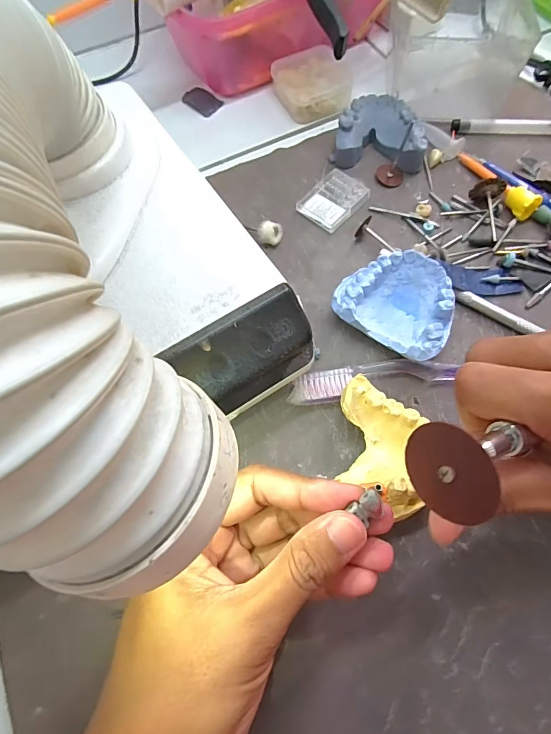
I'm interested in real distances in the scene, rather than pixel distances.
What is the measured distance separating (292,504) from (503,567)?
12.4 cm

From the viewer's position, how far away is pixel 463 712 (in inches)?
7.01

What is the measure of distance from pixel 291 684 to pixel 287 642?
0.016 m

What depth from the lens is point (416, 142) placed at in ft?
0.938

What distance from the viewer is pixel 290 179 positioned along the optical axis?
30.8 centimetres

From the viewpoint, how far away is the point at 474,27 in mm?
369

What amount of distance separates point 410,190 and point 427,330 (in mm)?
133

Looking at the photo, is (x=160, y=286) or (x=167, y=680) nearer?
(x=167, y=680)

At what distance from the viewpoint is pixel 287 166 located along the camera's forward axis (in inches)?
12.40

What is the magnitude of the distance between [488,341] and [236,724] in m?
0.163

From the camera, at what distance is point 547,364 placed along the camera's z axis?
141 mm

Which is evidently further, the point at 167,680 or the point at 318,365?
the point at 318,365

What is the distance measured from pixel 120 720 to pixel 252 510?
0.248 feet

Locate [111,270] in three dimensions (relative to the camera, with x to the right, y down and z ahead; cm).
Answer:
(-7.9, -4.7, 20.3)

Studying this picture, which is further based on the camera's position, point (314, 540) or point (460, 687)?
point (460, 687)

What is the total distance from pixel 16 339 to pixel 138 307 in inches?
5.01

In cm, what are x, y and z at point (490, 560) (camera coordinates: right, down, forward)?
(11.0, 9.9, 20.0)

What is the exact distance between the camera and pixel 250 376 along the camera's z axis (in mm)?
197

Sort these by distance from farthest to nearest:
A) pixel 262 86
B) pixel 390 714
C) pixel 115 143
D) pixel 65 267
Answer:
1. pixel 262 86
2. pixel 115 143
3. pixel 390 714
4. pixel 65 267

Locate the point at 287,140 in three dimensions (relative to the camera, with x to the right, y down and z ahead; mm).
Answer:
(10, -181, 328)

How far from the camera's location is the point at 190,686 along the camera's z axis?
0.129 meters

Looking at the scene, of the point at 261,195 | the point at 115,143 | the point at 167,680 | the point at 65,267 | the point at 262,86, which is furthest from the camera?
the point at 262,86

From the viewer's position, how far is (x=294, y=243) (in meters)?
0.285
